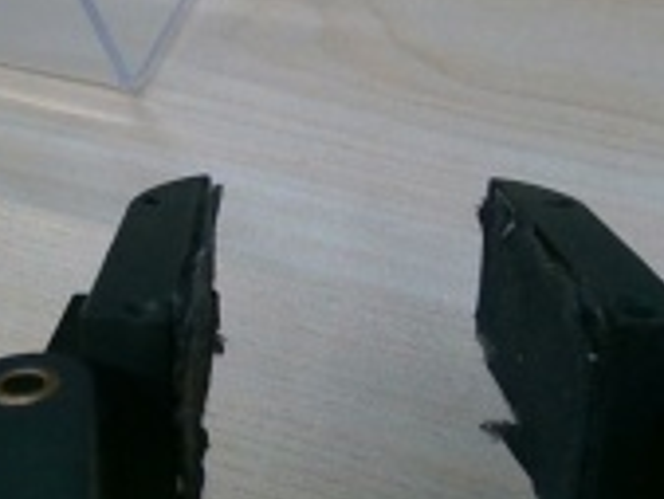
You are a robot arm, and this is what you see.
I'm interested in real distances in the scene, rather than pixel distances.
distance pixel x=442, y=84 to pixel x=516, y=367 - 9.5 centimetres.
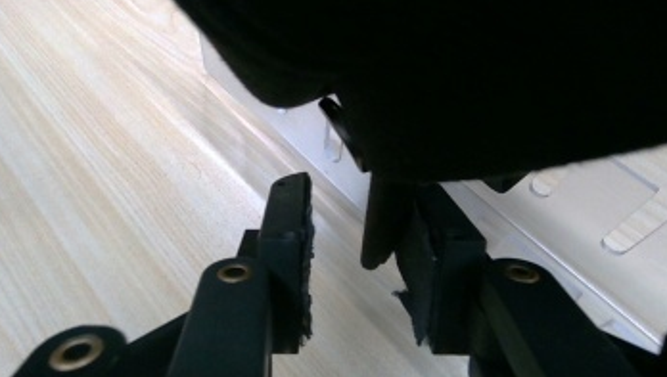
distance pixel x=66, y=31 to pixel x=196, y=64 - 9.1 centimetres.
